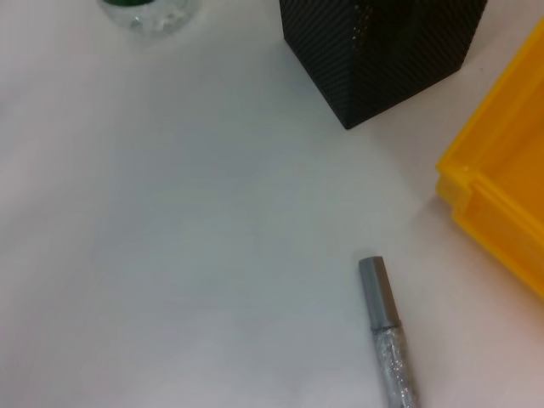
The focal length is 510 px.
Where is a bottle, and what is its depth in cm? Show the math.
Location: (150, 17)
Edge pixels: (110, 18), (189, 18)
Span in the image = 189 - 110 = 79 px
Physical span ≈ 4.4 cm
Distance from the camera = focal length × physical span / span in the image = 510 × 4.4 / 79 = 28.4 cm
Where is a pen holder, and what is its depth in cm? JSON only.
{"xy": [371, 53], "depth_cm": 21.7}
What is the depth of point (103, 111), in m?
0.295
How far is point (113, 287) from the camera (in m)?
0.259
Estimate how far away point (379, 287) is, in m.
0.234
